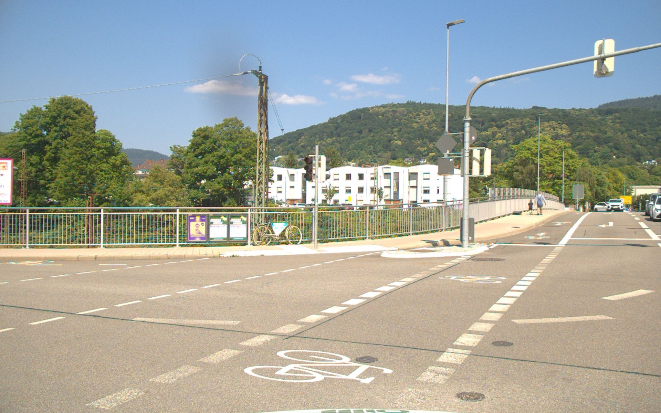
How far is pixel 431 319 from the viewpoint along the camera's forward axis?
7.25 metres

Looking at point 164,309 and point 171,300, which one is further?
point 171,300

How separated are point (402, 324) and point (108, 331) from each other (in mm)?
3590

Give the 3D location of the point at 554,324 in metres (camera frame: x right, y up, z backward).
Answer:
(2.73, -1.44, -6.93)

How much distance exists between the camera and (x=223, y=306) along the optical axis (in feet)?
27.1

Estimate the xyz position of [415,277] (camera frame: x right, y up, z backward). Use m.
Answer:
(1.61, -1.45, -11.30)

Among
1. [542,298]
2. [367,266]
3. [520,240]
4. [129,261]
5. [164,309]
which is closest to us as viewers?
[164,309]

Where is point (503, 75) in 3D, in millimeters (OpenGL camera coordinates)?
(5315, 3870, -17630)

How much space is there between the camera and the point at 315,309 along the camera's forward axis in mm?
7985

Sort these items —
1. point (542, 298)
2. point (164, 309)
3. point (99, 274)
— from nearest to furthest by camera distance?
point (164, 309) < point (542, 298) < point (99, 274)

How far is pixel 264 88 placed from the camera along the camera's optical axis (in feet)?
94.6

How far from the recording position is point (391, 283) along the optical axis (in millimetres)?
10497

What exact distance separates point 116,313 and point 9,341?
1.67m

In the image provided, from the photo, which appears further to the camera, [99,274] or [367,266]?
[367,266]

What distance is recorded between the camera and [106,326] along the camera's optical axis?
701 cm

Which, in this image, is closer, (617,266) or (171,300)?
(171,300)

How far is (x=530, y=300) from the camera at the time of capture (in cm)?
861

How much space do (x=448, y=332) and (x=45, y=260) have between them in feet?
45.6

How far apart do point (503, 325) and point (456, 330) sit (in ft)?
2.18

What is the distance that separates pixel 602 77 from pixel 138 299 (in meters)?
14.3

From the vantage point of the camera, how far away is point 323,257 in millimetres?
16155

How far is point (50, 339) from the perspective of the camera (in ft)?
20.9

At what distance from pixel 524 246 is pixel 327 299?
39.4 ft
